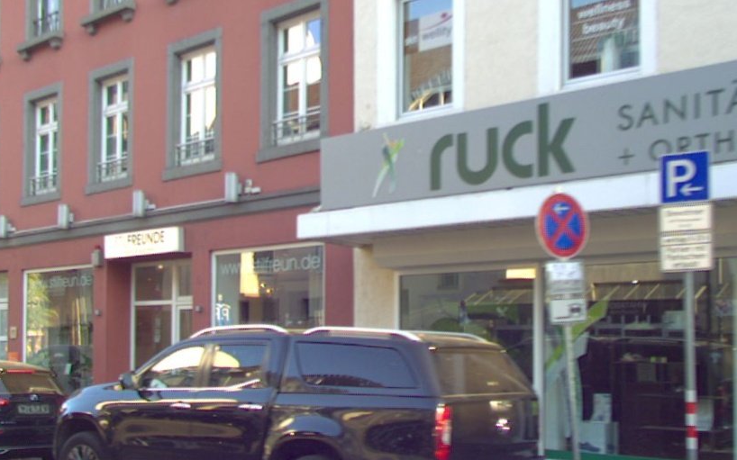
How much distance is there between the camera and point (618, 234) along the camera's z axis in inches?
376

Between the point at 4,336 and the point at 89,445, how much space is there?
11.0 meters

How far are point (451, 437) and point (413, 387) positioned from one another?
48 centimetres

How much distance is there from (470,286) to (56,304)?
9846 millimetres

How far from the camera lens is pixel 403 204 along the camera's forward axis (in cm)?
1036

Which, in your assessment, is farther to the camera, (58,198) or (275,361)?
(58,198)

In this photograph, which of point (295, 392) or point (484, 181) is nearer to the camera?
point (295, 392)

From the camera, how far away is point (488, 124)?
32.3 feet

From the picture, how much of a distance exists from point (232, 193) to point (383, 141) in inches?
150

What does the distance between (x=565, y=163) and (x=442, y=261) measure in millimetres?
2716

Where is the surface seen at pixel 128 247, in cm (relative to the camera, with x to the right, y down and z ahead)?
(-412, 29, 1534)

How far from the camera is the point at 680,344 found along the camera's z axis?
19.8m

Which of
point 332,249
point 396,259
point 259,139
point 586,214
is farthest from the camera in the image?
point 259,139

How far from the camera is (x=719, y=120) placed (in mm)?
7880

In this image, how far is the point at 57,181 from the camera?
17.3 meters

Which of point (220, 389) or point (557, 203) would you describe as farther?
point (557, 203)

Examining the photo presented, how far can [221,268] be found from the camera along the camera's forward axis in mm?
14472

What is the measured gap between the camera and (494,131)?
9.71 meters

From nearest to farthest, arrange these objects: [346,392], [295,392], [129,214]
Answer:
[346,392], [295,392], [129,214]

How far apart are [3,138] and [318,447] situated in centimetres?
1394

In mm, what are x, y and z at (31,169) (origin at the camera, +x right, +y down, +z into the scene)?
(-6838, -1185, 18146)

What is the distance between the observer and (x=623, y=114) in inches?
349

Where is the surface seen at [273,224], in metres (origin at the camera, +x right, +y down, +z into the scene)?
(-1.42, -0.08, 13.44)
